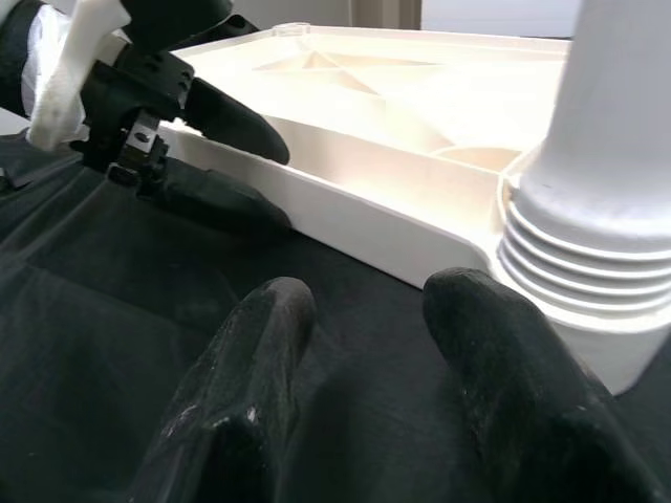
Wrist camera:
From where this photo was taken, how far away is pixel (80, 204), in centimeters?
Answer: 25.9 cm
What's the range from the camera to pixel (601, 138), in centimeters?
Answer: 8.8 cm
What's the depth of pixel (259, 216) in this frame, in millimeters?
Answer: 190 mm
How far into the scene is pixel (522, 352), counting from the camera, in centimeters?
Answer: 6.4 cm
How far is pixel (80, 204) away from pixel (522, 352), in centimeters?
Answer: 27.2 cm
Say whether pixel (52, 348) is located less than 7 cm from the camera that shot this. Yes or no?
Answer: no
